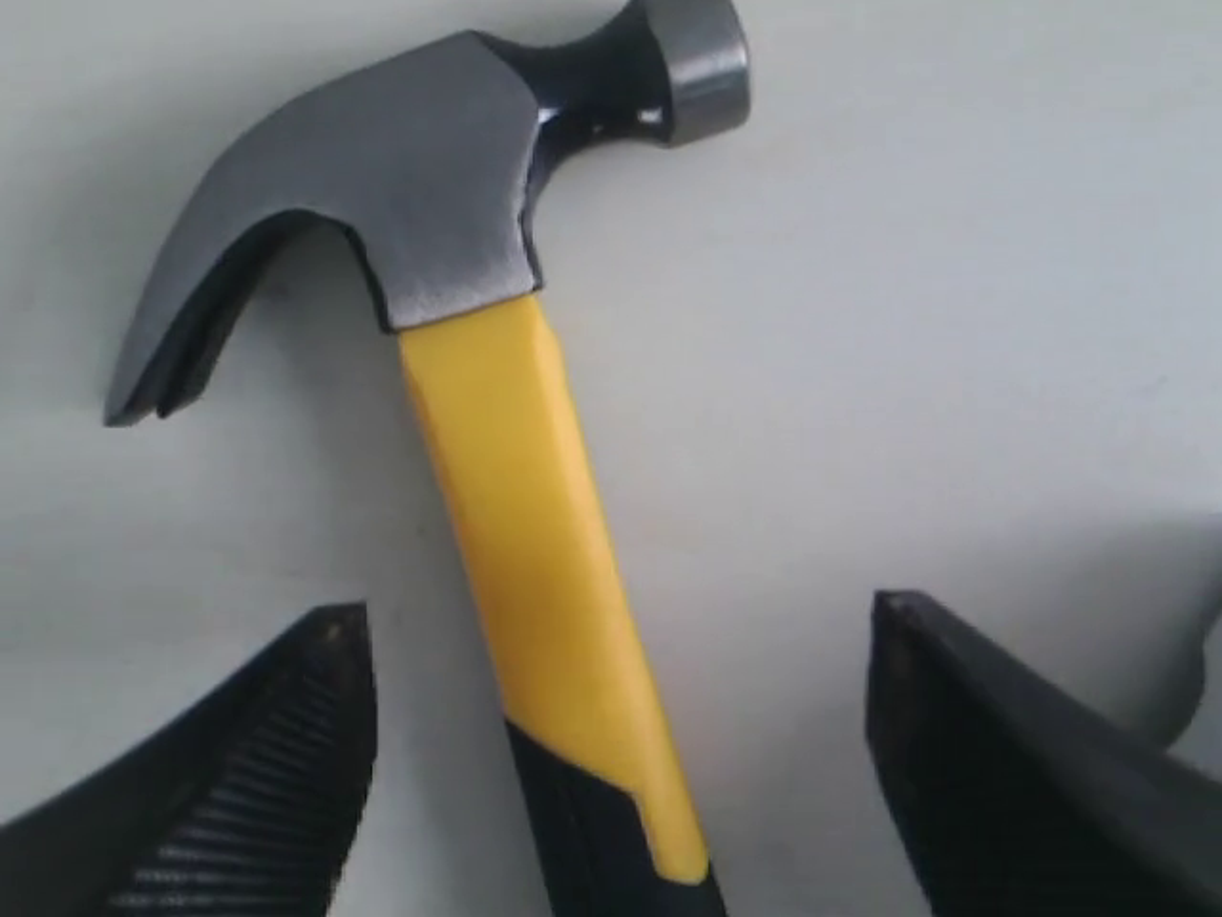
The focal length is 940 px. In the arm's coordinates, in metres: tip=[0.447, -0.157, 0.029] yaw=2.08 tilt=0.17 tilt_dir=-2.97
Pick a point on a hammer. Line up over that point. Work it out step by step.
Hammer: at (426, 153)
Spot straight below the gripper: (608, 583)
Gap right in the image ≈ -0.027 m
Gap up in the image ≈ 0.065 m
Image right, in the arm's axes = (cos(yaw), sin(yaw)) = (cos(2.08), sin(2.08)) = (-0.487, 0.873)
Image up, in the arm's axes = (-sin(yaw), cos(yaw)) = (-0.873, -0.487)
Move = gap right × image right + gap up × image up = -0.027 × (-0.487, 0.873) + 0.065 × (-0.873, -0.487) = (-0.044, -0.055) m
New position = tip + move = (0.447, -0.157) + (-0.044, -0.055) = (0.403, -0.212) m
Distance to move = √((-0.044)² + (-0.055)²) = 0.070 m
Lined up already (within 0.02 m)? 0.070 ≥ 0.02, so no
